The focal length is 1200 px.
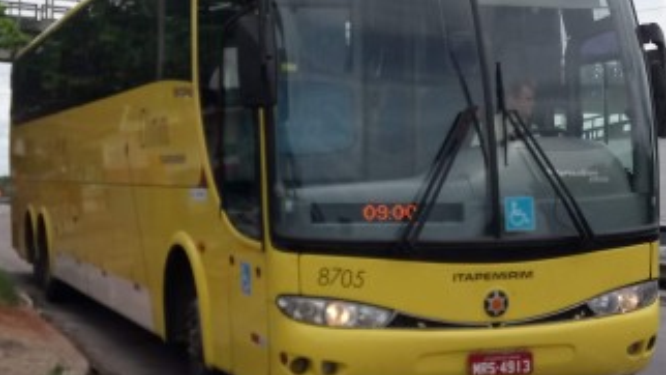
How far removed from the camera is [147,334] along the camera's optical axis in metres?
12.4

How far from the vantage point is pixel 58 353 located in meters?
9.73

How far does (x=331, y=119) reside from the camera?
22.1 ft

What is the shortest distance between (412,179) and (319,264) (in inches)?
27.9

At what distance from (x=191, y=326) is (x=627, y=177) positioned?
3.22 m

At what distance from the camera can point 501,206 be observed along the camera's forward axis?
678 centimetres

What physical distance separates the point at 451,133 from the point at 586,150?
893 millimetres

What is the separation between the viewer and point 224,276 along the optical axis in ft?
24.7

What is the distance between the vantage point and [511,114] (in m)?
6.90

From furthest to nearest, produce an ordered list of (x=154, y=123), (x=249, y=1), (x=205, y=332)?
(x=154, y=123) → (x=205, y=332) → (x=249, y=1)

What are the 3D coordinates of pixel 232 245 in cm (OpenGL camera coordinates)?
(-61, -35, -732)

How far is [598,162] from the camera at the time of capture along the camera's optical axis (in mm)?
7102

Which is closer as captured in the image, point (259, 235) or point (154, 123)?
point (259, 235)

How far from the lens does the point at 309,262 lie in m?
6.57

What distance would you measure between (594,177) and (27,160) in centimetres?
1129

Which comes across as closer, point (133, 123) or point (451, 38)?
point (451, 38)

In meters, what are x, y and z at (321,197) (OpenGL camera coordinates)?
(-0.06, -0.06, -6.63)

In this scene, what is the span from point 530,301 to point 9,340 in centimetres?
506

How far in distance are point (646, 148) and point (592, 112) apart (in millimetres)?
423

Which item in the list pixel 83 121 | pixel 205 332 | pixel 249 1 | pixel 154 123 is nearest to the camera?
pixel 249 1

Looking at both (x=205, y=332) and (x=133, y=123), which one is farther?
(x=133, y=123)

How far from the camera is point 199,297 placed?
315 inches

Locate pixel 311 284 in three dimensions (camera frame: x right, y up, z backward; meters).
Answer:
(-0.12, -0.53, -6.56)
